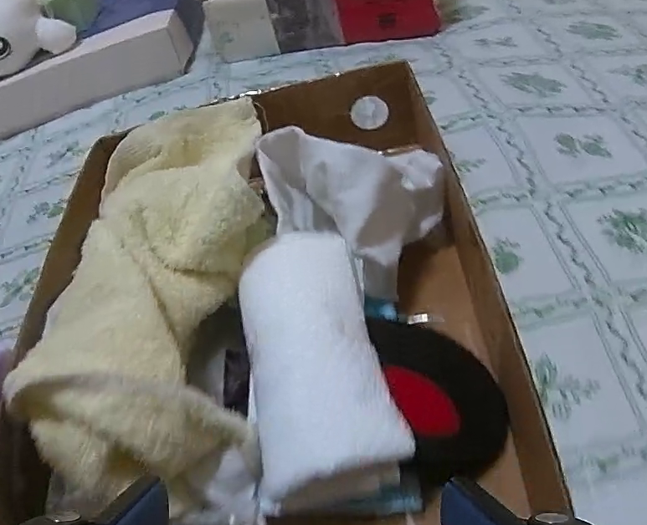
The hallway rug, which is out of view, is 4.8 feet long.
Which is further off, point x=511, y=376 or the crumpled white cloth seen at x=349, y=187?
crumpled white cloth seen at x=349, y=187
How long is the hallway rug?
The hallway rug is 4.8 feet long.
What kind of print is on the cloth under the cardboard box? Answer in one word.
Floral
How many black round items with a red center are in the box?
There is one black round item with a red center.
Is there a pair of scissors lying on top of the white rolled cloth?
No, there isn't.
